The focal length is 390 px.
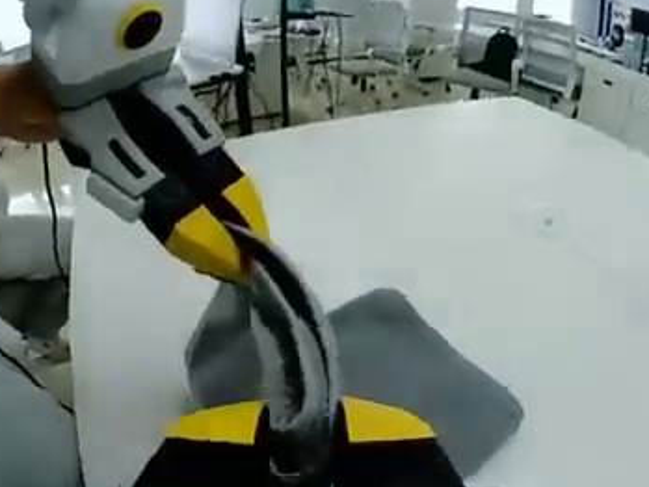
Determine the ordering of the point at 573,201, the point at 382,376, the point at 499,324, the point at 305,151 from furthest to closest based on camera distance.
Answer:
1. the point at 305,151
2. the point at 573,201
3. the point at 499,324
4. the point at 382,376

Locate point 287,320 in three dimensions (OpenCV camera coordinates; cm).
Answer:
(-1.5, 3.3, 16.5)

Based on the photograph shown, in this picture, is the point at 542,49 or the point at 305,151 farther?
the point at 542,49

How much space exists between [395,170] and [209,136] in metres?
0.448

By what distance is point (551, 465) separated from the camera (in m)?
0.230

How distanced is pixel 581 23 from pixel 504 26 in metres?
4.741

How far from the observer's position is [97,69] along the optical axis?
0.151 metres

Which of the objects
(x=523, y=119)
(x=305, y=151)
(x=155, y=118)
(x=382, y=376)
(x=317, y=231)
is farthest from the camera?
(x=523, y=119)

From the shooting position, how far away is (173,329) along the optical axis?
346 millimetres

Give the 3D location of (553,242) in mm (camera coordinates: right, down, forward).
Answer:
(304, 2, 460)

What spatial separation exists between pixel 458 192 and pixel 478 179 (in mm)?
68

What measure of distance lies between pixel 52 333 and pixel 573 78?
10.439ft

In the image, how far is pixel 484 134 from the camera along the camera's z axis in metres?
0.766

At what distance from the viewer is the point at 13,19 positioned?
263.6cm

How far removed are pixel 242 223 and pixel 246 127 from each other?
33.48 inches

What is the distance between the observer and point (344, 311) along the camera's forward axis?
1.204 ft

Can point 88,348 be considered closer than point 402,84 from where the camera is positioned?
Yes

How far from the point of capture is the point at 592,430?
0.809 ft

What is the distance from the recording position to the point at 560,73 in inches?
88.77

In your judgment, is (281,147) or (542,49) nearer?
(281,147)

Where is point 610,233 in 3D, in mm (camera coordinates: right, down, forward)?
(431, -10, 477)

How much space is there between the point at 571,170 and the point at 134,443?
0.794m

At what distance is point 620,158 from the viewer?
0.711 meters
